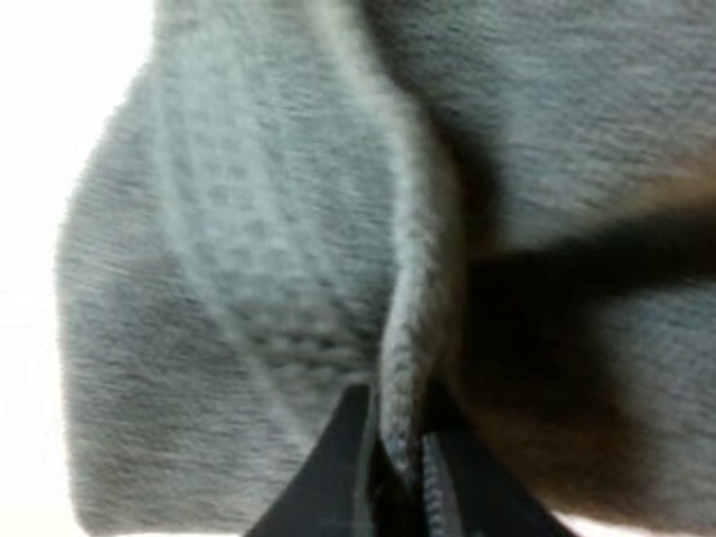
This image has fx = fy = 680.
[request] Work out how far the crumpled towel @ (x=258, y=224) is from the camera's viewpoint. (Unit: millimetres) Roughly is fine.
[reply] about 144 mm
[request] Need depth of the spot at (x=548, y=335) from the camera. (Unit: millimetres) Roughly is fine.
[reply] about 125 mm
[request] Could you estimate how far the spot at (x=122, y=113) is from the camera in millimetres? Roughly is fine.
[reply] about 154 mm
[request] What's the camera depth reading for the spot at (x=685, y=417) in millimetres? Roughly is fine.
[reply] about 119 mm
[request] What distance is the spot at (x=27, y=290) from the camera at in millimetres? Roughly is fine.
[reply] about 200 mm
